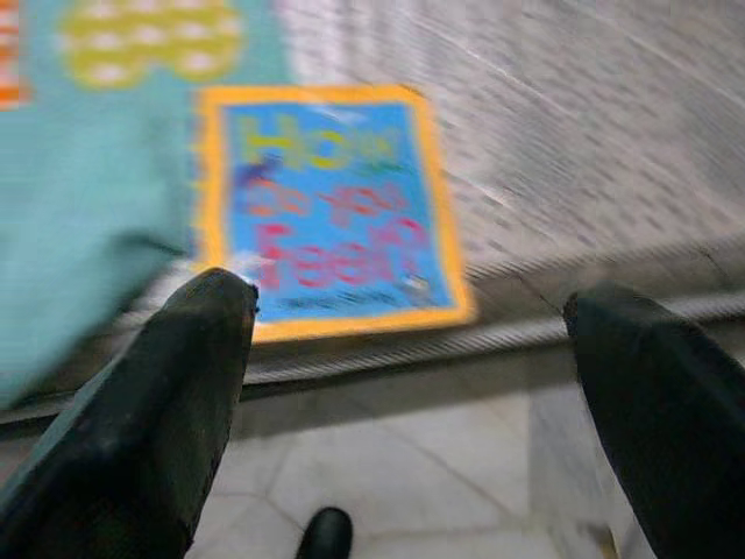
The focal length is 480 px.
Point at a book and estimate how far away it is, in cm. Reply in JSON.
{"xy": [333, 210], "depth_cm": 29.3}
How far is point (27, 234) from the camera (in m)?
0.260
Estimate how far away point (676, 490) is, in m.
0.067
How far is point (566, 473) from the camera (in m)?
0.685
